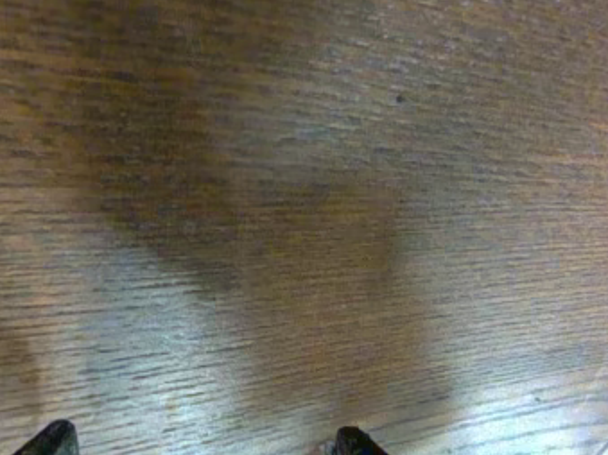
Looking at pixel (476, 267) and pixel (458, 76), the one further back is pixel (476, 267).
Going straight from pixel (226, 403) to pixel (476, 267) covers 64 mm.
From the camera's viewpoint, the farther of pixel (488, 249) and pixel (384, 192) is pixel (488, 249).
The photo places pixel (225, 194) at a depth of 94 mm.
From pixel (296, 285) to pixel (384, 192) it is 24 mm.
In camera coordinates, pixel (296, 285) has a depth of 112 mm.
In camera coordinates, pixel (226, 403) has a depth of 118 mm.
